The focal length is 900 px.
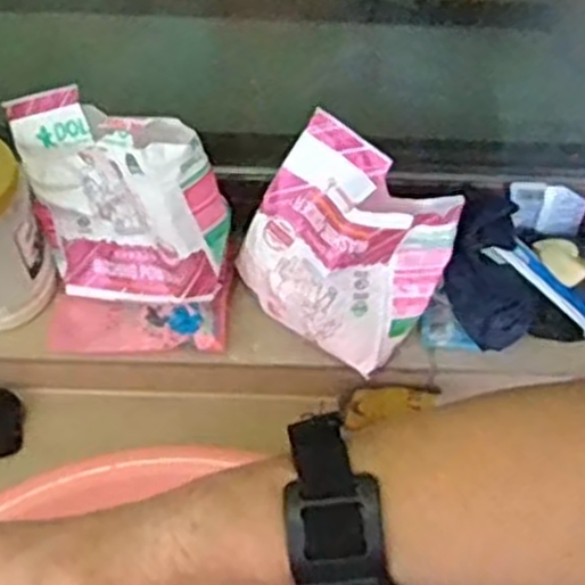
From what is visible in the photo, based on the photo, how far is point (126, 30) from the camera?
0.998 m

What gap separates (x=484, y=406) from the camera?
0.345 m

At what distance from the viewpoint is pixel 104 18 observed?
1.028m

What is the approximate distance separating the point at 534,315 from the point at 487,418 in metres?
0.533

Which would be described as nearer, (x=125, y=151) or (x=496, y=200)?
(x=125, y=151)

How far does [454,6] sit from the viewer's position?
3.723 feet

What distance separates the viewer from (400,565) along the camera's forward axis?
1.136ft

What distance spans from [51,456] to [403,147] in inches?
18.02

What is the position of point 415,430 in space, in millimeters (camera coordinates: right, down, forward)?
(47, 52, 346)

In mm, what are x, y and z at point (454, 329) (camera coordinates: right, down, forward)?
(155, 35, 866)

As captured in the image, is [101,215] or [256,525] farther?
[101,215]

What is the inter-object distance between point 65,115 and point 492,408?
0.538 meters

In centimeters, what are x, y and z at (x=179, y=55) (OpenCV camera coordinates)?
(-11.7, -24.5, 92.2)

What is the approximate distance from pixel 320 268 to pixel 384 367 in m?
0.131

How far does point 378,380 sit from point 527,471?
1.721 ft

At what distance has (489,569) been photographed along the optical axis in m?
0.344

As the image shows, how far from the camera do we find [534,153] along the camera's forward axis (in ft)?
2.957

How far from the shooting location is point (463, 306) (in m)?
0.838

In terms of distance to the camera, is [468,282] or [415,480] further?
[468,282]

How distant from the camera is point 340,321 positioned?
2.637ft

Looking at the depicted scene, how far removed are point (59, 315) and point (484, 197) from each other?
1.365 feet

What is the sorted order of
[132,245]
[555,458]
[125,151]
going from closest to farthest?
[555,458], [125,151], [132,245]

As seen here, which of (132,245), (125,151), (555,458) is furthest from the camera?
(132,245)
